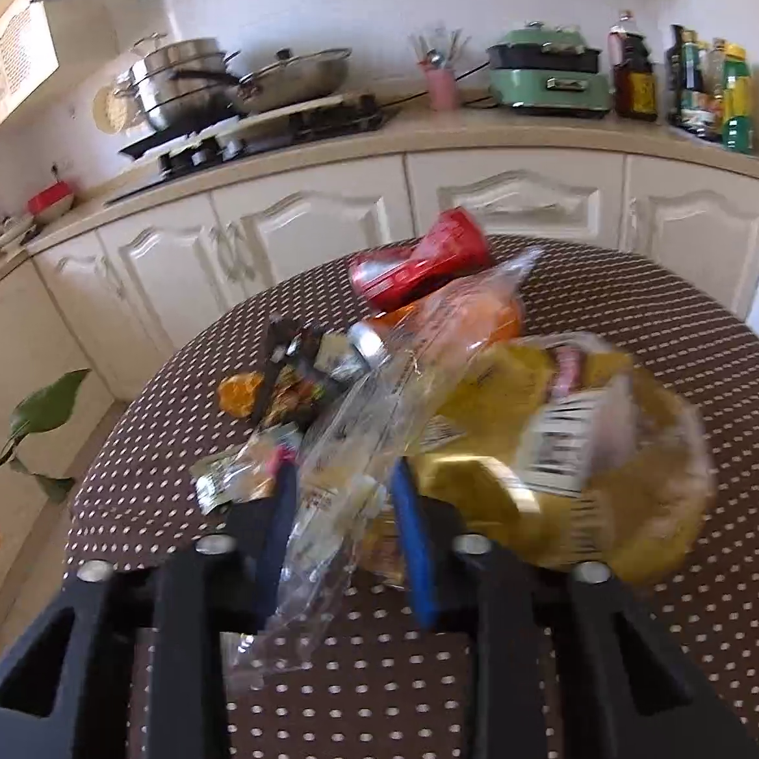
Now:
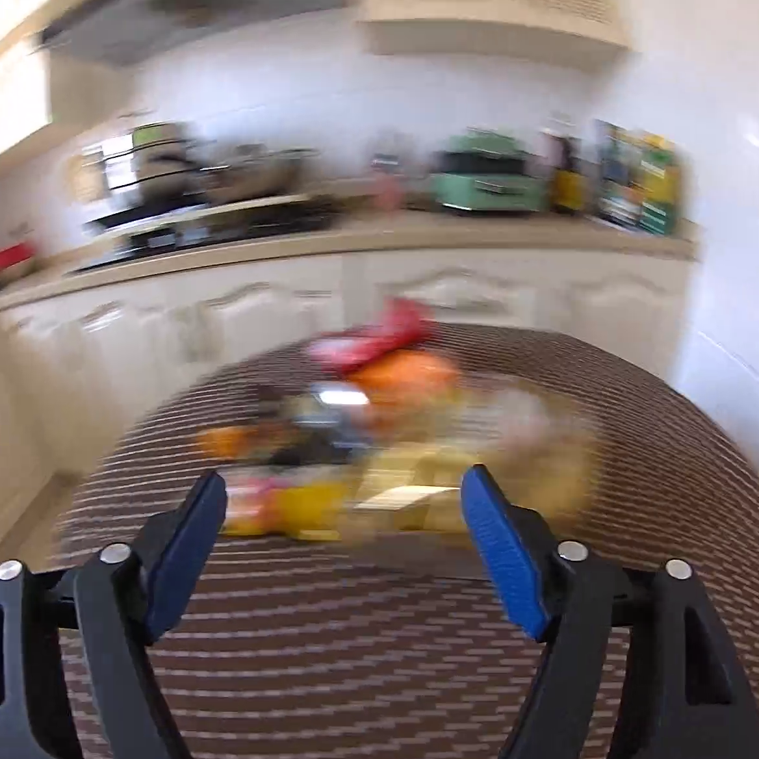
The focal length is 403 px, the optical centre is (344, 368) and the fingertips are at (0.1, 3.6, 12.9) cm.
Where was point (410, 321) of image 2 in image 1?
[460, 241]
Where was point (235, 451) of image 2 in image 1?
[253, 406]
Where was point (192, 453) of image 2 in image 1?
[211, 406]
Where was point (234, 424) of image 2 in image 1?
[256, 370]
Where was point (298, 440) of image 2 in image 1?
[323, 395]
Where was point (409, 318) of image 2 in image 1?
[459, 237]
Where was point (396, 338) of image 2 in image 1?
[444, 261]
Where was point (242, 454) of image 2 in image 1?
[261, 410]
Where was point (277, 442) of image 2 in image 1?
[300, 397]
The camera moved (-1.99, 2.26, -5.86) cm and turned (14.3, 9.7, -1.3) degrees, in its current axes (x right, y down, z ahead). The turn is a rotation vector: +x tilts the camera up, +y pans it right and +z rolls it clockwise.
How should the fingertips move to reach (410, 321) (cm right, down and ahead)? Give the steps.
Match in image 1: (460, 241)
Lens distortion: too large to triangulate
Depth: about 34.2 cm
Right of the camera = (x - centre x) * depth / focal length = (410 - 344) * 34.2 / 403 = 5.6 cm
Down from the camera = (y - centre y) * depth / focal length = (321 - 368) * 34.2 / 403 = -4.0 cm
Offset = (right, down, depth) - fingertips = (5.6, -4.0, 34.2) - (0.1, 3.6, 12.9) = (5.5, -7.6, 21.3) cm
If I closed now, would that point be between the fingertips? no
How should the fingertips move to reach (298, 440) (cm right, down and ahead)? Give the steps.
Match in image 1: (323, 395)
Lens distortion: small
With the camera's turn undone = (323, 395) rotated by (-14.3, -9.7, 1.3) degrees = (248, 501)
Disparity in y = 501 - 440 = 61 px
Pixels from centre = 501 - 368 = 133 px
Depth = (focal length * move down - pixels from centre * move ahead) / disparity = (403 * 2.26 - 133 * (-5.86)) / 61 = (910.78 - (-779.38)) / 61 = 1690.16 / 61 = 27.7 cm
Right of the camera = (x - centre x) * depth / focal length = (298 - 344) * 27.7 / 403 = -3.2 cm
Down from the camera = (y - centre y) * depth / focal length = (440 - 368) * 27.7 / 403 = 4.9 cm
Offset = (right, down, depth) - fingertips = (-3.2, 4.9, 27.7) - (0.1, 3.6, 12.9) = (-3.3, 1.3, 14.8) cm
If I closed now, would that point be between the fingertips? no
